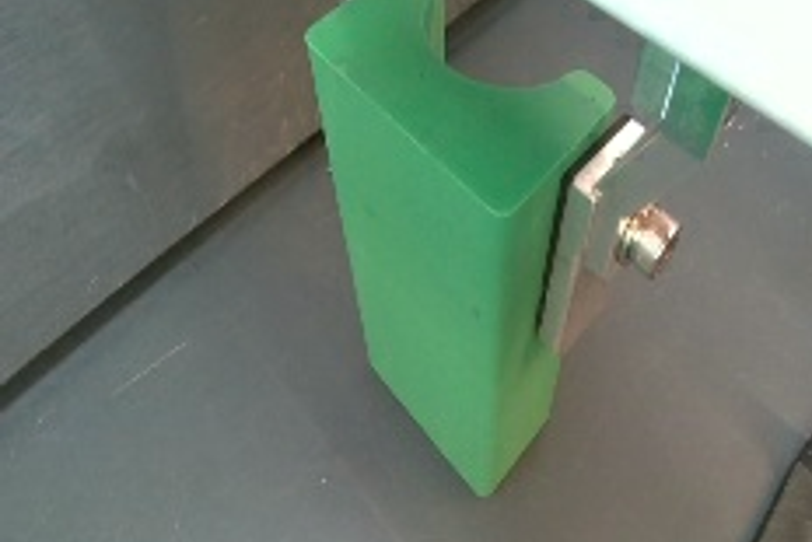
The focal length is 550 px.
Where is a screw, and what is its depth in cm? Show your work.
Pixel: (649, 239)
Edges: (621, 225), (671, 250)
Span in pixels = sqrt((671 - 621)**2 + (250 - 225)**2) = 56 px
True span ~ 1.1 cm
Distance from the camera = focal length * true span / span in pixels = 550 * 1.1 / 56 = 10.8 cm
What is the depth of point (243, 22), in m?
0.225
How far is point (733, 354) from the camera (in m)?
0.198
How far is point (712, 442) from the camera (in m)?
0.183
